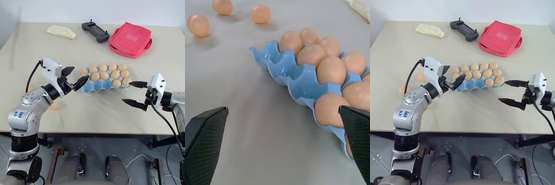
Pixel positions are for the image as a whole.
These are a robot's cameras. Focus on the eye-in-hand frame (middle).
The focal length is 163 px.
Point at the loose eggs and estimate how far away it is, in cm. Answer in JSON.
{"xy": [198, 24], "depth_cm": 29.1}
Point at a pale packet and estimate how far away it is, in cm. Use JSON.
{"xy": [366, 9], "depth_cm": 52.3}
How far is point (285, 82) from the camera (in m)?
0.212
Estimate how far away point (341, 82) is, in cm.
22.6
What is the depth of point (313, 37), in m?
0.296
